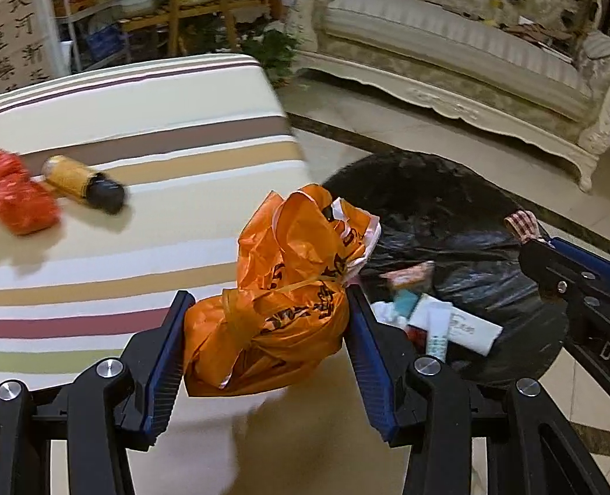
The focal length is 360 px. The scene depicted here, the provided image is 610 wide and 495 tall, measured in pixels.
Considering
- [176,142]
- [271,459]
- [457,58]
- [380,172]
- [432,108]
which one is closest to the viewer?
[271,459]

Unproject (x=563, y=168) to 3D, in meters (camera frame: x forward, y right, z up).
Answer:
(1.429, 1.325, 0.353)

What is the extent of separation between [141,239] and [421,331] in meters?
0.261

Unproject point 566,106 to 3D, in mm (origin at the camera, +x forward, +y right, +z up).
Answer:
(1118, 1121, 543)

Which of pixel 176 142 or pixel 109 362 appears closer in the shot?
pixel 109 362

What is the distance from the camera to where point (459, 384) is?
75 millimetres

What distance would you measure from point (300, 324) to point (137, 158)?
0.678ft

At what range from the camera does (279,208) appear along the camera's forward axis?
108 millimetres

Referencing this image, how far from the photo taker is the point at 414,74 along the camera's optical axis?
138.5 cm

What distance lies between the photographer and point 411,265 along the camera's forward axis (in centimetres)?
36.2

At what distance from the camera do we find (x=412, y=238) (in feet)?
1.231

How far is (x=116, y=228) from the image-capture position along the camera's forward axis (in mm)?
194

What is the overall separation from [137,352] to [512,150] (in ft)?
5.863

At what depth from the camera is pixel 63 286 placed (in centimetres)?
16.4

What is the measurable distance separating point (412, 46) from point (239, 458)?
1.543 metres

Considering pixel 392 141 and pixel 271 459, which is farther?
pixel 392 141

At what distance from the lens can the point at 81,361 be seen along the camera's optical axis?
0.460ft

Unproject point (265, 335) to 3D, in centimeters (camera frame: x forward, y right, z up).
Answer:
(9.3, -1.0, -2.4)

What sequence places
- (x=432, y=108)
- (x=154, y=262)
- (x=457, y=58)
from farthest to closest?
(x=432, y=108) > (x=457, y=58) > (x=154, y=262)

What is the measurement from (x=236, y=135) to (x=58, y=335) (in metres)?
0.191

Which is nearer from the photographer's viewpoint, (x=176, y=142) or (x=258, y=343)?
(x=258, y=343)

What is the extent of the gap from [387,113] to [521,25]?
86.0 centimetres

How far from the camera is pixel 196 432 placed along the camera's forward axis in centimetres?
13.0
